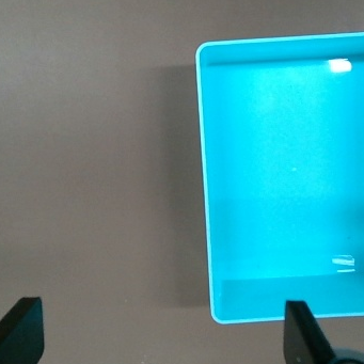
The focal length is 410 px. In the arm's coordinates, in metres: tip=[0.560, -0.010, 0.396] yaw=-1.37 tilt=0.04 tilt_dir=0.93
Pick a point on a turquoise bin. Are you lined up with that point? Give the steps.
Turquoise bin: pixel (311, 169)
Where the gripper would land: (192, 179)
Offset right in the image ≈ 0.158 m
Offset up in the image ≈ 0.012 m
Image right, in the arm's axes = (cos(yaw), sin(yaw)) = (cos(-1.37), sin(-1.37)) = (0.199, -0.980)
Image up, in the arm's axes = (-sin(yaw), cos(yaw)) = (0.980, 0.199)
Move = offset right × image right + offset up × image up = 0.158 × (0.199, -0.980) + 0.012 × (0.980, 0.199) = (0.043, -0.152) m
Target = tip + move = (0.560, -0.010) + (0.043, -0.152) = (0.603, -0.162) m
Distance to move = √(0.043² + (-0.152)²) = 0.158 m
Lined up (within 0.02 m)? 0.158 ≥ 0.02, so no
